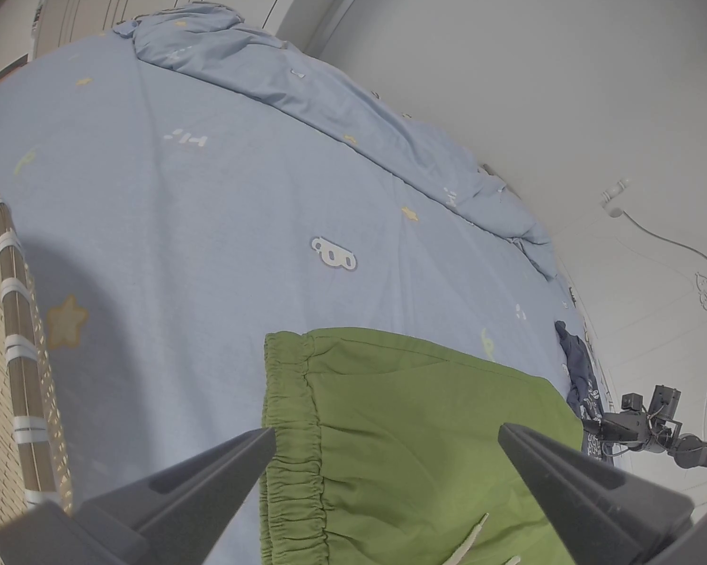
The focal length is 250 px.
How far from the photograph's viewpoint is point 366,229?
0.305m

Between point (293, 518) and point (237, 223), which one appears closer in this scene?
point (293, 518)

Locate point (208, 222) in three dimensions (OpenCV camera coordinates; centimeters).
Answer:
(-12.7, -5.4, 20.0)

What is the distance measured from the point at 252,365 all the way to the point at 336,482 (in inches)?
3.64

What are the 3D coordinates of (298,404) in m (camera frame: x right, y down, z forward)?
(-0.033, 0.068, 0.128)

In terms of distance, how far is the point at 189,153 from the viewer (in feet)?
0.757

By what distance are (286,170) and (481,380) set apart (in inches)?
13.90

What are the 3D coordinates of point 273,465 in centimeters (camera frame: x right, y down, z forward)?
(-4.4, 9.3, 10.4)

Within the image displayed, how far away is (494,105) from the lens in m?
1.083

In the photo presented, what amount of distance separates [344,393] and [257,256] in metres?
0.134

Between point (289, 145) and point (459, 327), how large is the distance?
344 millimetres

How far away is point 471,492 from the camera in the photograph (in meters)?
0.128

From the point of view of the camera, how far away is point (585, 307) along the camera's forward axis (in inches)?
31.35

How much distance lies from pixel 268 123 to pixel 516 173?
164.8 centimetres

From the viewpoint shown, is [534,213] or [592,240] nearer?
[592,240]

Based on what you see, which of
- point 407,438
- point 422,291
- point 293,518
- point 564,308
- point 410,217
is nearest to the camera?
point 293,518

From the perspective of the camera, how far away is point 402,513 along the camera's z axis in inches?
4.28

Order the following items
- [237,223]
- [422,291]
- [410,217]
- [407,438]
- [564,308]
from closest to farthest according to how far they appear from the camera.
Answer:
[407,438] → [237,223] → [422,291] → [410,217] → [564,308]

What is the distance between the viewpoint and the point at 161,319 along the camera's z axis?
141 millimetres

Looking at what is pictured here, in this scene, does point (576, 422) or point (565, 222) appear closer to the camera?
point (576, 422)

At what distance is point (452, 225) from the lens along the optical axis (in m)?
0.463

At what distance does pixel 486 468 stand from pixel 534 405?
22.5 cm

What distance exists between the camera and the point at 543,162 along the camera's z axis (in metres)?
1.248
